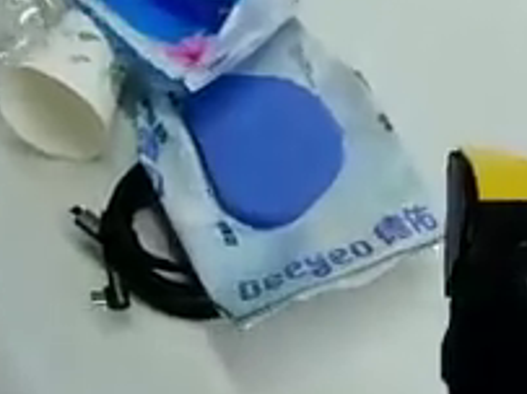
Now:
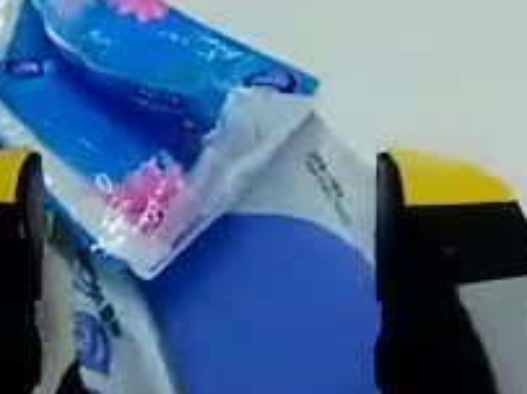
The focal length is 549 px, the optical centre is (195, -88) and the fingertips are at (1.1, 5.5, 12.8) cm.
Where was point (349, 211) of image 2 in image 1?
[315, 79]
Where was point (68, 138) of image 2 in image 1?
[143, 22]
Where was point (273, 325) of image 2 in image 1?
[265, 132]
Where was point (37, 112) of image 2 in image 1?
[123, 8]
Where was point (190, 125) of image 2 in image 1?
[222, 12]
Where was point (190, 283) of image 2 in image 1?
[214, 109]
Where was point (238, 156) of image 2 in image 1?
[248, 29]
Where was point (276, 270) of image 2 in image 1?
[271, 108]
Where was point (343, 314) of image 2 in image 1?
[309, 137]
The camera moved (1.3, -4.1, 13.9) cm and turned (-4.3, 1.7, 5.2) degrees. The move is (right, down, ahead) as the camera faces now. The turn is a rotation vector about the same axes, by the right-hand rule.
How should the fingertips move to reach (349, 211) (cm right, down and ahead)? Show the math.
Same point in image 1: (315, 79)
Lens distortion: too large to triangulate
Estimated depth ≈ 17.1 cm
Right of the camera ≈ 5.5 cm
Down from the camera ≈ 10.8 cm
Offset = (right, down, depth) - fingertips = (5.5, 10.8, 17.1) - (1.1, 5.5, 12.8) = (4.4, 5.3, 4.3) cm
Between the fingers? no
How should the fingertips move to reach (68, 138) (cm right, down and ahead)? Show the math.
Same point in image 1: (143, 22)
Lens distortion: too large to triangulate
Estimated depth ≈ 19.4 cm
Right of the camera ≈ -4.9 cm
Down from the camera ≈ 8.7 cm
Offset = (right, down, depth) - fingertips = (-4.9, 8.7, 19.4) - (1.1, 5.5, 12.8) = (-6.0, 3.2, 6.6) cm
Between the fingers? no
